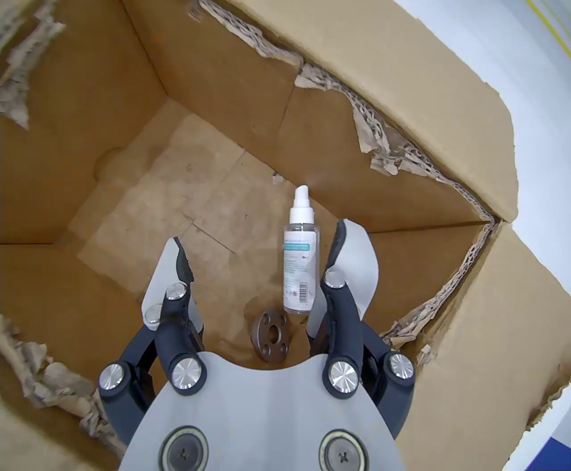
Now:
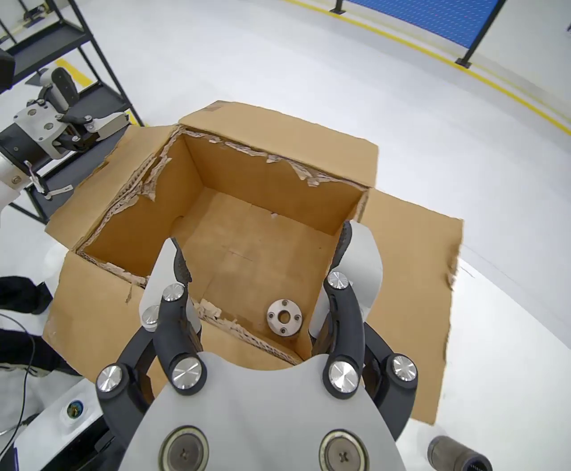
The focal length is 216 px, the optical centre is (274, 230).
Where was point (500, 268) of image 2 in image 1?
hidden
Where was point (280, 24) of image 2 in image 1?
out of view
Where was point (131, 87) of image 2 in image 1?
out of view
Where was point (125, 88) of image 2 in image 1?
out of view
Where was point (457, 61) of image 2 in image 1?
out of view
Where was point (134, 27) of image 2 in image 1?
out of view
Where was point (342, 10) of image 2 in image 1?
out of view
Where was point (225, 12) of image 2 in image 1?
out of view
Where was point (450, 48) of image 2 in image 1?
out of view
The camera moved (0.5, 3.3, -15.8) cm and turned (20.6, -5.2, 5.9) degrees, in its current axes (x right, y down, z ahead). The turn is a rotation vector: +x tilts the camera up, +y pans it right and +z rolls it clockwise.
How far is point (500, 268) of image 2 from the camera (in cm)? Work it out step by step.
Match in image 1: hidden, so can't triangulate
Depth: about 105.4 cm
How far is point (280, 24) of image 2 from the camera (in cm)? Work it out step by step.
Match in image 1: out of view, so can't triangulate
Depth: about 203.1 cm
